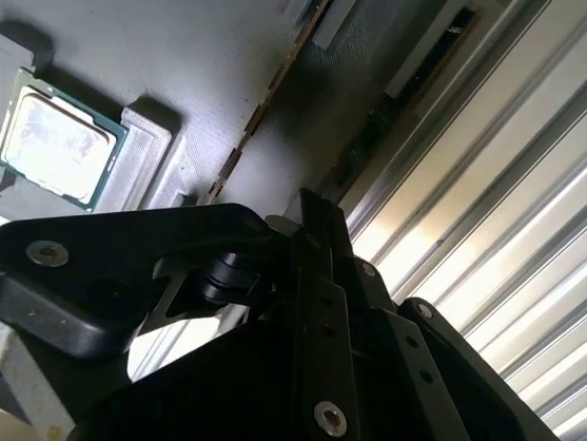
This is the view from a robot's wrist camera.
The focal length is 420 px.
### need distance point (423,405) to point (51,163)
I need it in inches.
Approximately 5.4 inches

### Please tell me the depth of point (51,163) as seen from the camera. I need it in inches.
Approximately 5.6 inches

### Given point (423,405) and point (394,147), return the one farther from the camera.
Point (394,147)

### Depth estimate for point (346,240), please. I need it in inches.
Approximately 4.9 inches

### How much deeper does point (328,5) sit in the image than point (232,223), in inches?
Approximately 1.0 inches

